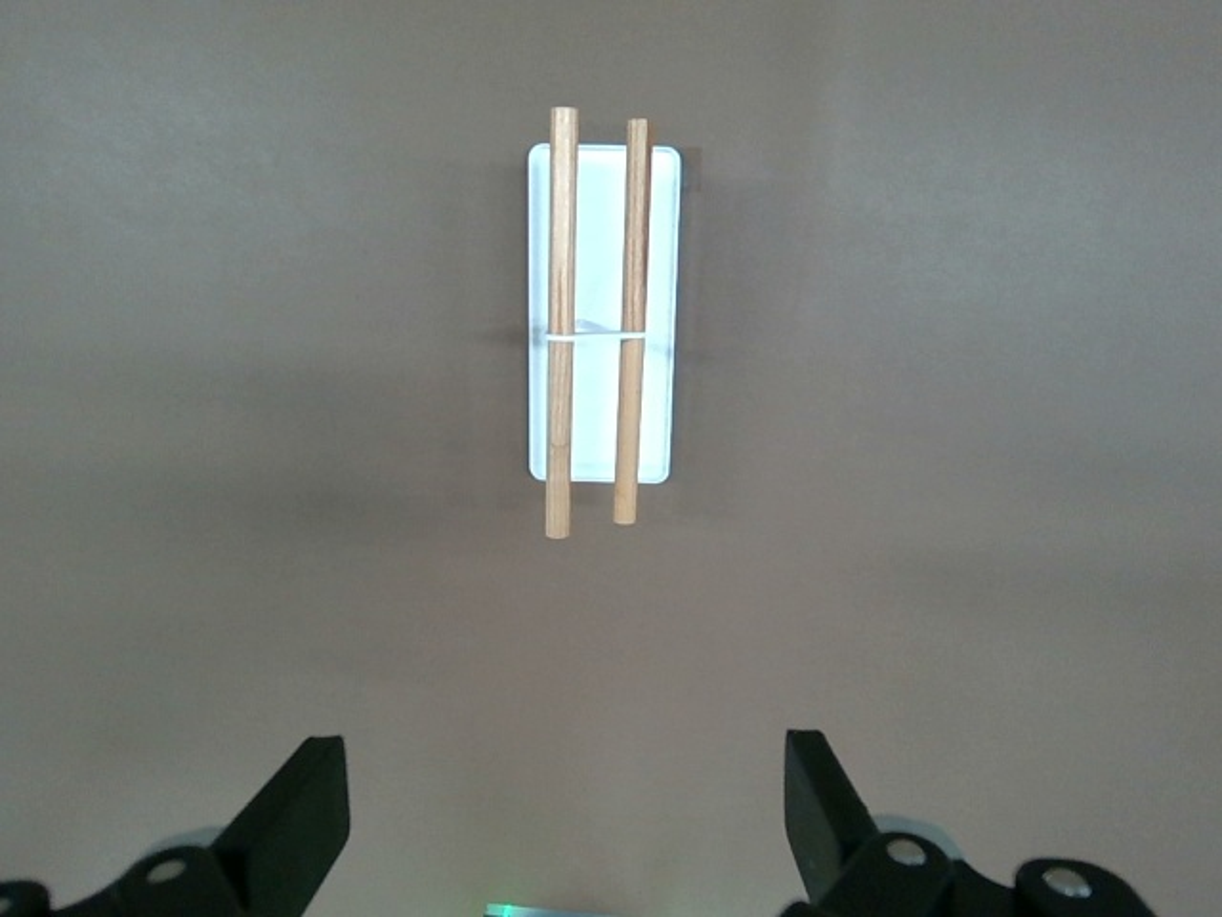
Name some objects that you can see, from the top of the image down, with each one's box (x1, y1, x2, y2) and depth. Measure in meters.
wooden stick: [546, 107, 579, 539], 0.381 m
wooden stick: [613, 118, 653, 525], 0.411 m
white rectangular tray: [527, 143, 682, 483], 0.507 m

